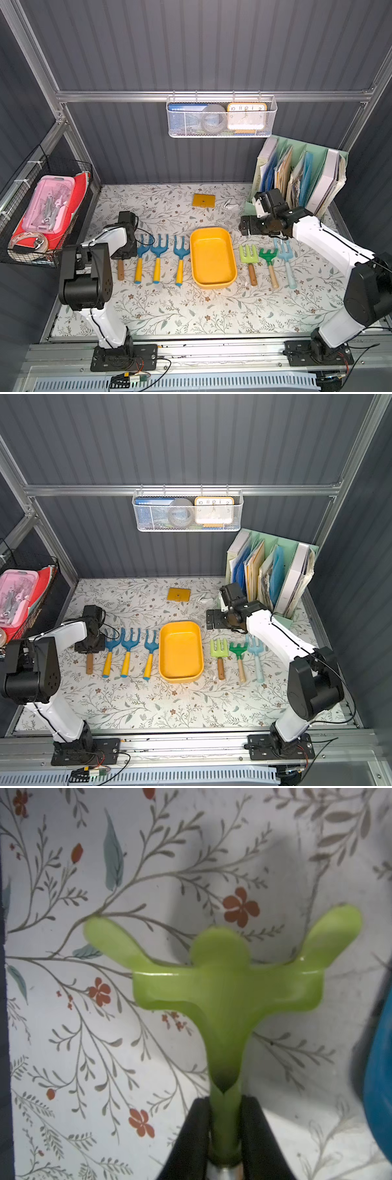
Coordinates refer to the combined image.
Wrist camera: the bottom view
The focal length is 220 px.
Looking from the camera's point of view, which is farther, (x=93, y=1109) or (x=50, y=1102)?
(x=50, y=1102)

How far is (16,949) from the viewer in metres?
0.160

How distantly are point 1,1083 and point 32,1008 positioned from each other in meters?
0.143

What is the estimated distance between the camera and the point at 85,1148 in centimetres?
16.5

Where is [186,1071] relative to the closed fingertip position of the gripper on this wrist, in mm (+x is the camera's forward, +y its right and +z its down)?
(20, -16, -8)

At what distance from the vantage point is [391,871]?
64 millimetres

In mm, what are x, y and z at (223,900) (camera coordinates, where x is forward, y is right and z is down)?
(91, 12, -33)

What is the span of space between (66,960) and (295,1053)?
0.441 ft

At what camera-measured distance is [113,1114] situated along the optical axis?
0.146 meters

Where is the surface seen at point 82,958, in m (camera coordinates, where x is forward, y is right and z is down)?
(0.134, -0.063, -0.014)

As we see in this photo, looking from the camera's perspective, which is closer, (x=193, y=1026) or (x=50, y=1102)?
(x=193, y=1026)

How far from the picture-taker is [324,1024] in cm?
8.1

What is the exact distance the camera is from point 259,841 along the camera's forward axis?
0.081 meters

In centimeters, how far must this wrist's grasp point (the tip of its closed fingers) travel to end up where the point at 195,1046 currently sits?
2.8

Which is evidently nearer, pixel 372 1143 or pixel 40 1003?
pixel 372 1143

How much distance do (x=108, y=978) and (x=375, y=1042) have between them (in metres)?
0.127

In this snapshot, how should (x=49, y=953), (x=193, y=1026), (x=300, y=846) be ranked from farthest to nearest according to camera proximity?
(x=49, y=953) > (x=193, y=1026) > (x=300, y=846)

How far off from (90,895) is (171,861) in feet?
0.168

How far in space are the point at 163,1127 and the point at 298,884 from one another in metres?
0.134

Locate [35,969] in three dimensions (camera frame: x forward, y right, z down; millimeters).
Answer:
(155, -102, -9)

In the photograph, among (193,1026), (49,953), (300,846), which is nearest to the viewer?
(300,846)

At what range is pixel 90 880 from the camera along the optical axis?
122mm

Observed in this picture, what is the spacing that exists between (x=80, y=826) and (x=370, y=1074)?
16.6 centimetres

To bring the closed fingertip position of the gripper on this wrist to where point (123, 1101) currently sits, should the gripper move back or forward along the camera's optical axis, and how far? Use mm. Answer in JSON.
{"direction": "forward", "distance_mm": 45}

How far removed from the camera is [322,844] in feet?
0.234

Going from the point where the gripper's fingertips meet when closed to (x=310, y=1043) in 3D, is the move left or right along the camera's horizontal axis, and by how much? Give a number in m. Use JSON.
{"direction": "right", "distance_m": 0.035}

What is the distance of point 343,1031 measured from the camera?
3.07 inches
